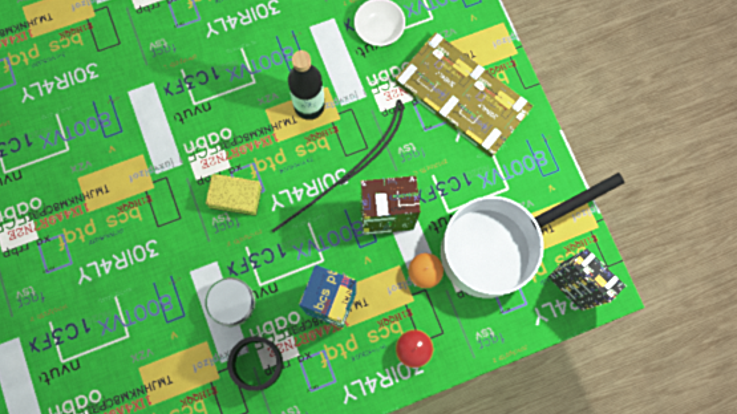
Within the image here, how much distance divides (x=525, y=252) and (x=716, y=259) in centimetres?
93.2

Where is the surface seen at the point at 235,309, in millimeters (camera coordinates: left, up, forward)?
(233, -180, 1427)

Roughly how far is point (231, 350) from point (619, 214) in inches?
48.12

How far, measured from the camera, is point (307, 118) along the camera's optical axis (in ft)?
5.011

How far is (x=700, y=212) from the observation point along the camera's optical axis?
2.186 metres

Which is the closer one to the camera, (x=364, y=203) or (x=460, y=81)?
(x=364, y=203)

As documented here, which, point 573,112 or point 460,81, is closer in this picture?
point 460,81

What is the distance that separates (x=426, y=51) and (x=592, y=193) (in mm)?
414

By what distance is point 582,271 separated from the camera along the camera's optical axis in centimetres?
130.8

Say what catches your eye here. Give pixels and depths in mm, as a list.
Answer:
- pot (503, 240): 1490 mm
- sponge (234, 194): 1463 mm
- bowl (380, 21): 1575 mm

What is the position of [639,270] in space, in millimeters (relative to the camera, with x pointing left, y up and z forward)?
(-718, -167, 2152)

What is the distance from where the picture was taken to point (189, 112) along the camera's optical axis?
1.536 meters

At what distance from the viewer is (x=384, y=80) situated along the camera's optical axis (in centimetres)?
155.4

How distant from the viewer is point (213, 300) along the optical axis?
1430mm

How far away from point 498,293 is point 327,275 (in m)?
0.306

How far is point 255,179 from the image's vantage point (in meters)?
1.511

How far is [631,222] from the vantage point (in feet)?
7.147

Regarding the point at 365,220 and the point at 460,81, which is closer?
the point at 365,220
